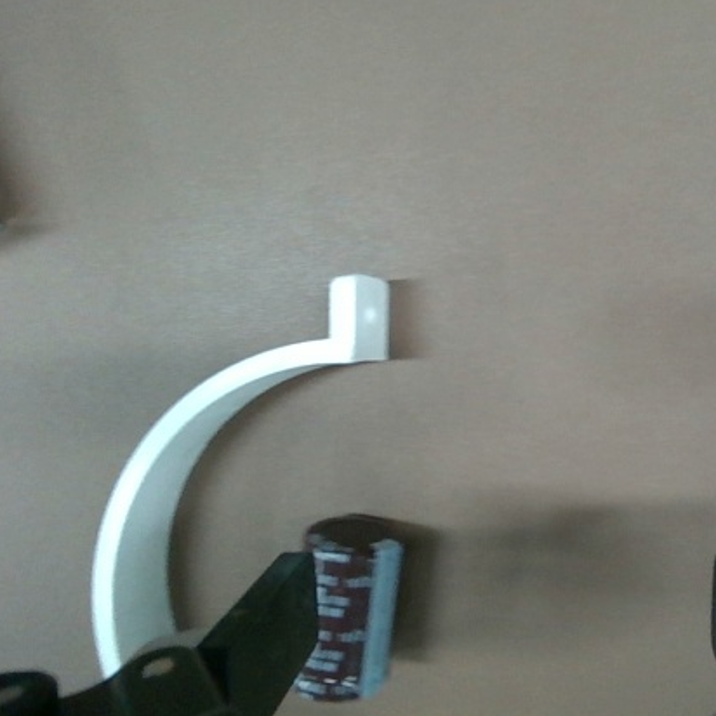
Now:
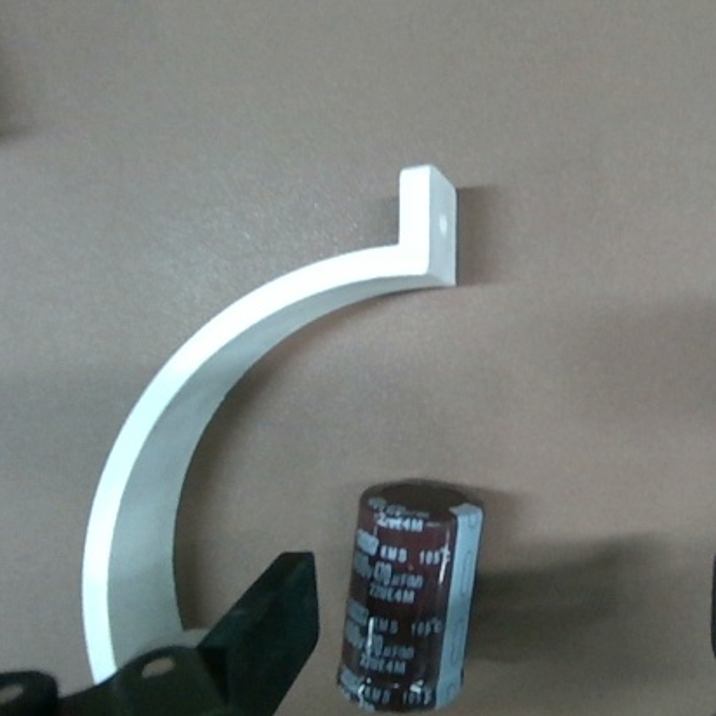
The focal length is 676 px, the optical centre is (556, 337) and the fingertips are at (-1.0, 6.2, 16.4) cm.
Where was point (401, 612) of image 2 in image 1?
[334, 624]
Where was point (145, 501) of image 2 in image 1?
[144, 523]
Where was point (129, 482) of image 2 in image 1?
[130, 510]
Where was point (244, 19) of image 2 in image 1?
[219, 141]
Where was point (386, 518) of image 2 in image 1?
[321, 552]
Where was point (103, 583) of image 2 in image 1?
[109, 589]
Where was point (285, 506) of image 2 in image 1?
[255, 532]
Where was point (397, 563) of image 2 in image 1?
[329, 587]
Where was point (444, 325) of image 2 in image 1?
[378, 390]
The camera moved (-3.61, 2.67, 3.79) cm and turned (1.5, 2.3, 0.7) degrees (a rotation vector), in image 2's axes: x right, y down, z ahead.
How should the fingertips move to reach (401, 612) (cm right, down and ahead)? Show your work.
Match in image 1: (334, 624)
Lens distortion: small
With the camera's turn undone = (334, 624) rotated by (-1.5, -2.3, -0.7) degrees = (304, 652)
Disparity in x = 304 - 401 = -97 px
Pixels from centre = 304 - 556 = -252 px
Depth = (focal length * move right - pixels from centre * move ahead) / disparity = (676 * (-3.61) - (-252) * 3.79) / (-97) = (-2440.36 - (-955.08)) / (-97) = -1485.28 / (-97) = 15.3 cm
Right of the camera = (x - centre x) * depth / focal length = (401 - 556) * 15.3 / 676 = -3.5 cm
Down from the camera = (y - centre y) * depth / focal length = (612 - 337) * 15.3 / 676 = 6.2 cm
Offset = (right, down, depth) - fingertips = (-3.5, 6.2, 15.3) - (-1.0, 6.2, 16.4) = (-2.5, 0.0, -1.1) cm
Between the fingers? maybe
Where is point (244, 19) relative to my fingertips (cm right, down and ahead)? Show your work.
Match in image 1: (219, 141)
Lens distortion: small
With the camera's turn undone = (219, 141) rotated by (-1.5, -2.3, -0.7) degrees = (185, 160)
Disparity in y = 160 - 19 = 141 px
Pixels from centre = 160 - 337 = -177 px
Depth = (focal length * move down - pixels from centre * move ahead) / disparity = (676 * 2.67 - (-177) * 3.79) / 141 = (1804.92 - (-670.83)) / 141 = 2475.75 / 141 = 17.6 cm
Right of the camera = (x - centre x) * depth / focal length = (244 - 556) * 17.6 / 676 = -8.1 cm
Down from the camera = (y - centre y) * depth / focal length = (19 - 337) * 17.6 / 676 = -8.3 cm
Offset = (right, down, depth) - fingertips = (-8.1, -8.3, 17.6) - (-1.0, 6.2, 16.4) = (-7.1, -14.5, 1.2) cm
Between the fingers? no
